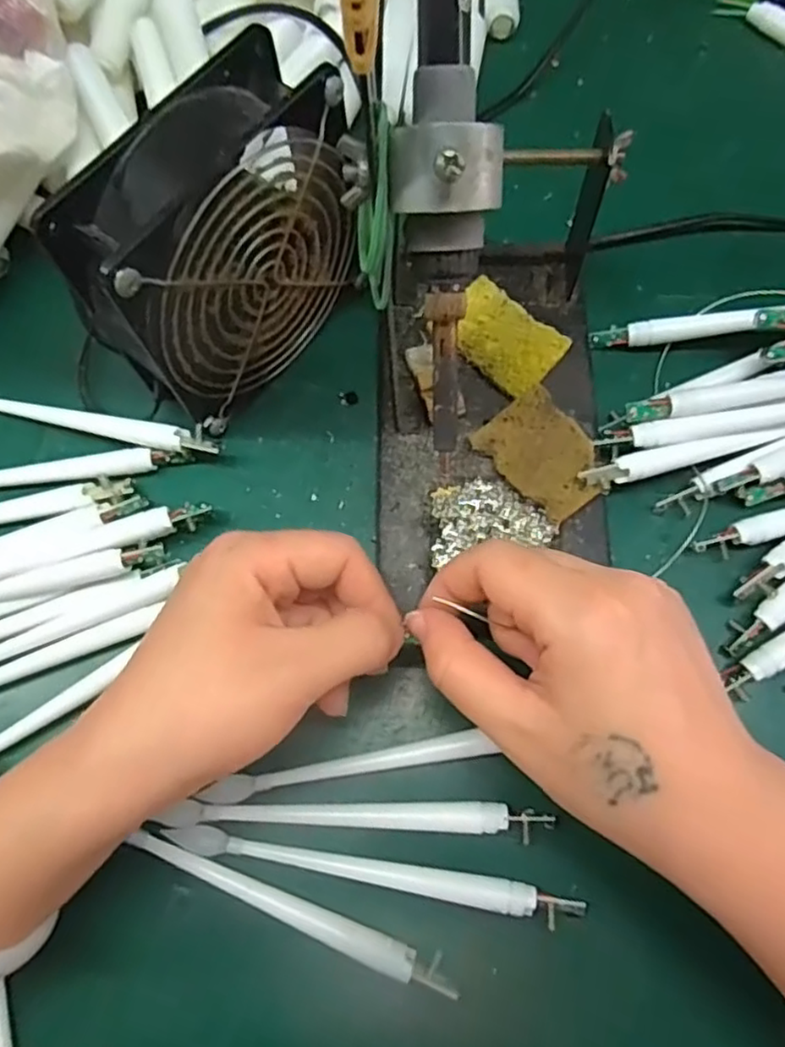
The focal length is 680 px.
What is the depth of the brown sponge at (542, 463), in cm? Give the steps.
Endpoints: (500, 411), (588, 504)
Real span ≈ 5.6 cm
Span in pixels = sqrt((588 - 500)^2 + (504 - 411)^2) = 128 px
Distance from the camera = focal length * real span / span in pixels = 680 * 5.6 / 128 = 29.7 cm
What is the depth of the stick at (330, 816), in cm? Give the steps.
Endpoints: (173, 808), (554, 823)
Real span ≈ 15.1 cm
Span in pixels = sqrt((554 - 173)^2 + (823 - 808)^2) = 381 px
Distance from the camera = focal length * real span / span in pixels = 680 * 15.1 / 381 = 27.0 cm
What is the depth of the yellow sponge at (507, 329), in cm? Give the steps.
Endpoints: (465, 292), (559, 361)
Real span ≈ 5.5 cm
Span in pixels = sqrt((559 - 465)^2 + (361 - 292)^2) = 117 px
Distance from the camera = focal length * real span / span in pixels = 680 * 5.5 / 117 = 32.0 cm
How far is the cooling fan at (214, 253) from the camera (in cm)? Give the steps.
Endpoints: (74, 302), (337, 71)
Real span ≈ 14.5 cm
Span in pixels = sqrt((337 - 74)^2 + (302 - 71)^2) = 350 px
Distance from the camera = focal length * real span / span in pixels = 680 * 14.5 / 350 = 28.2 cm
